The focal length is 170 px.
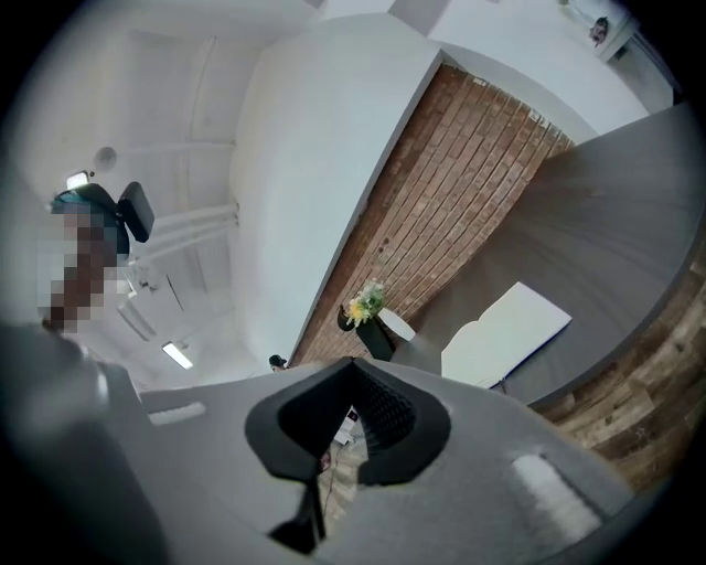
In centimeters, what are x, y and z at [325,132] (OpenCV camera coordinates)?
(-15.2, -81.0, 76.1)

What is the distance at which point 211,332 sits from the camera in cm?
261.7

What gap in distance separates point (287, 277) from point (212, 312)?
217.8 centimetres

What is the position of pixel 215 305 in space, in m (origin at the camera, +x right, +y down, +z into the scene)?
(-2.332, 0.474, 2.352)

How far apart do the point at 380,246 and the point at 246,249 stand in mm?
1518

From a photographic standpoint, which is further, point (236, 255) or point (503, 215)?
point (236, 255)

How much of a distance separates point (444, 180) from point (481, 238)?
0.343m

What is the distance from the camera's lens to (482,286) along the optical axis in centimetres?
47.6

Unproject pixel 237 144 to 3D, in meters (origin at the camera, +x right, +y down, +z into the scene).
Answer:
(-1.131, -1.308, 1.181)

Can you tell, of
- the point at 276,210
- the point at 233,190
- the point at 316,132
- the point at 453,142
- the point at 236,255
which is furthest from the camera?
the point at 236,255

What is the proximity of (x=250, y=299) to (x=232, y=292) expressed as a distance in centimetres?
76.5

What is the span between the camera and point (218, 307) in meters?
2.434

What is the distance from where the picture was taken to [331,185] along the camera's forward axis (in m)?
0.880

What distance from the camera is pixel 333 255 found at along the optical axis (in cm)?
107.0

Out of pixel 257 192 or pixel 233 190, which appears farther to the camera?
pixel 233 190

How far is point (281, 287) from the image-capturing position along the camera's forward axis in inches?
60.81

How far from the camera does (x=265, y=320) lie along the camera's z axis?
2.125m

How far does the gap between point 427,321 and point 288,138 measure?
4.593 feet

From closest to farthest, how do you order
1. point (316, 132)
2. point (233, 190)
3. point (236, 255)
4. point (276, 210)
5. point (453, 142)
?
1. point (453, 142)
2. point (316, 132)
3. point (276, 210)
4. point (233, 190)
5. point (236, 255)

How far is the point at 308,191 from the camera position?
0.975 meters

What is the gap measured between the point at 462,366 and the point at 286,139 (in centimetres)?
146.2

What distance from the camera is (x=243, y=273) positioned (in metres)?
1.944

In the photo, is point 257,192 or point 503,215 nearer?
point 503,215
